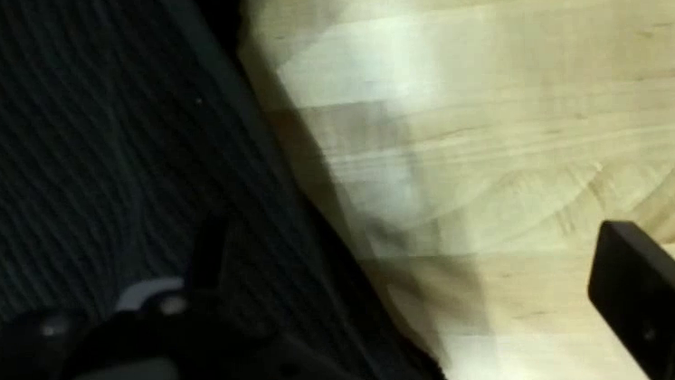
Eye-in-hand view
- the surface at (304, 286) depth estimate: 8 in
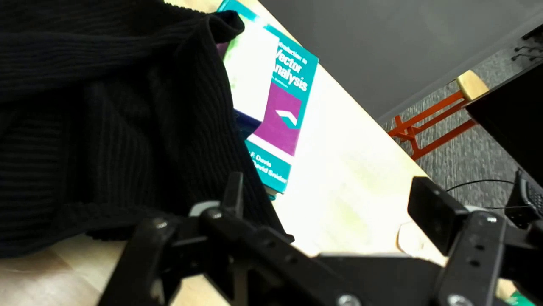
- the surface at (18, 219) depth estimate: 9 in
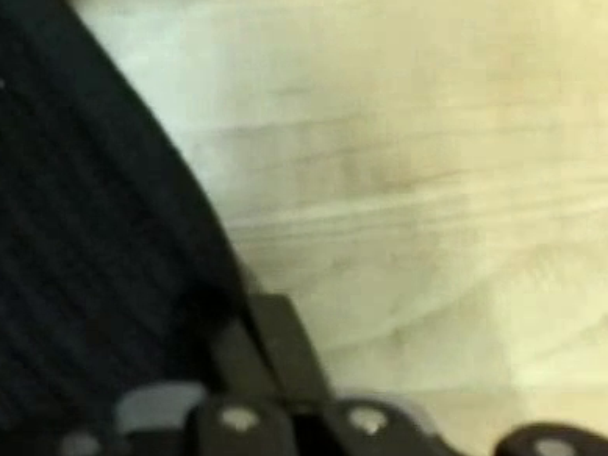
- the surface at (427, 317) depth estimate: 9 in
